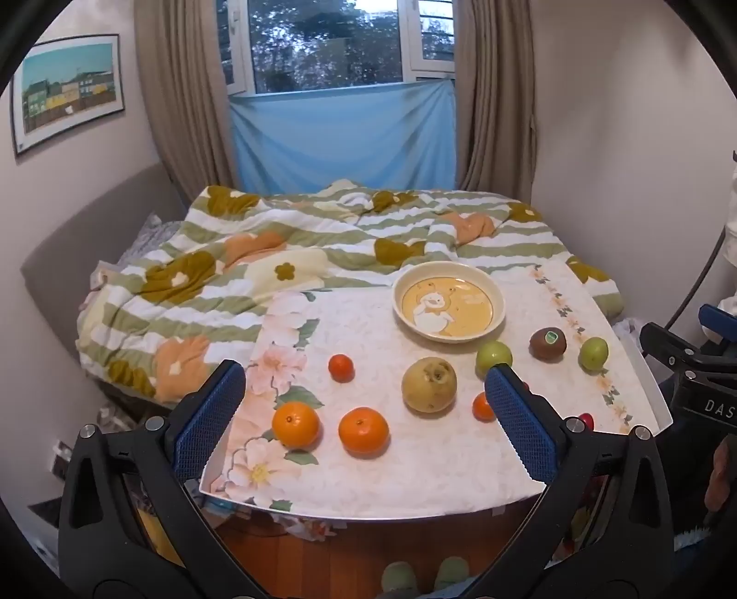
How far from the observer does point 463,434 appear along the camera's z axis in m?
0.306

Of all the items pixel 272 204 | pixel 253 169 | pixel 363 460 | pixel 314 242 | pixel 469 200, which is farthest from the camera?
pixel 253 169

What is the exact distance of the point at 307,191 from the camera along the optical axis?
166.1 cm

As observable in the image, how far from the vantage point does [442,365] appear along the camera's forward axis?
1.089ft

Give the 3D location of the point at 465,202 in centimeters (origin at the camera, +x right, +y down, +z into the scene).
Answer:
(48.0, -38.9, 129.1)

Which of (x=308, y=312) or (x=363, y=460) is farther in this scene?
(x=308, y=312)

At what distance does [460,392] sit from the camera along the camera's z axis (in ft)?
1.169

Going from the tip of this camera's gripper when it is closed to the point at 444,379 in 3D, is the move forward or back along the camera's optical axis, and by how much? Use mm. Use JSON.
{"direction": "forward", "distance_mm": 187}

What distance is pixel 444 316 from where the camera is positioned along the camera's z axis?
18.41 inches

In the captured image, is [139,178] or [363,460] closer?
[363,460]

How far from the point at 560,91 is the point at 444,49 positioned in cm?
69.3

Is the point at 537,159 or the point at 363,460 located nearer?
the point at 363,460

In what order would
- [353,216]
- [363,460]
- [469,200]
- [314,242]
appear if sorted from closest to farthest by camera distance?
[363,460] < [314,242] < [353,216] < [469,200]

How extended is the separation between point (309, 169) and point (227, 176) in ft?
1.615

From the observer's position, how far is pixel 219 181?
141.4 cm

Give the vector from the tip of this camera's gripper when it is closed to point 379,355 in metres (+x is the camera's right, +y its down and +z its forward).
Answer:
(0.020, 0.078, 0.290)

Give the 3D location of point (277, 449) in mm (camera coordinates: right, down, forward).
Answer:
(-113, 214, 305)

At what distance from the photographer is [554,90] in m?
0.903

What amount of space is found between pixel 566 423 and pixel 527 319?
44.7cm

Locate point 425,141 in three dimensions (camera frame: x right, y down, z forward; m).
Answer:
(0.347, -0.825, 1.507)

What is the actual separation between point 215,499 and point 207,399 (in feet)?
0.991

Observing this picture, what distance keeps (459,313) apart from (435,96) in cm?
142.6

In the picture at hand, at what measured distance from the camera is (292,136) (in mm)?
1461

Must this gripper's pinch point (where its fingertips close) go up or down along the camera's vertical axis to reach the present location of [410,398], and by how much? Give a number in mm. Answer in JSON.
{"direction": "down", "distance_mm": 109}

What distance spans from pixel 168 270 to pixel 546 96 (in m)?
1.886

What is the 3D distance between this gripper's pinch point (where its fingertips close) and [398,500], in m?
0.241

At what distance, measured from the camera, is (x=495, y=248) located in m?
0.980
